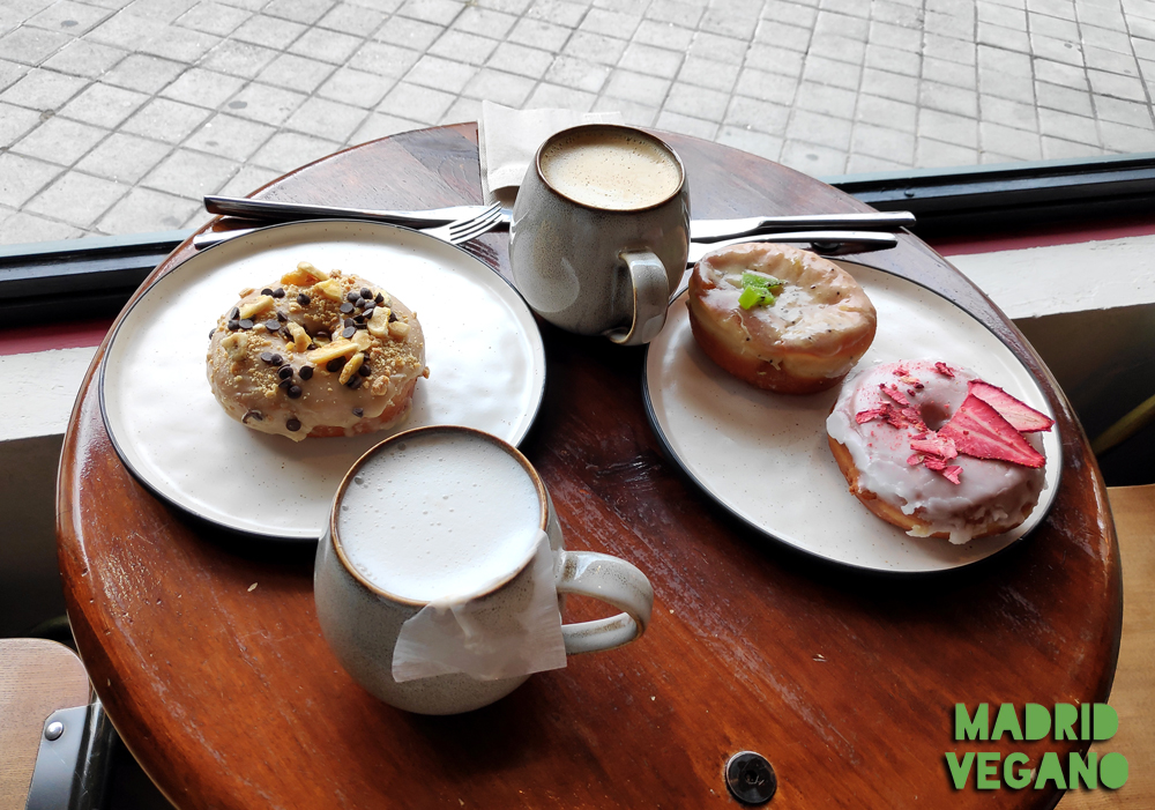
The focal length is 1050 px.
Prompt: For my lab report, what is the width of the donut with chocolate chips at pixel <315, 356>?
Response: Approx. 4.0 inches

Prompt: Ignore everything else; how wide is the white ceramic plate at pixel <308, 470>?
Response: Approx. 8.4 inches

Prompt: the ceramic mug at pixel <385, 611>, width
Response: Approx. 3.9 inches

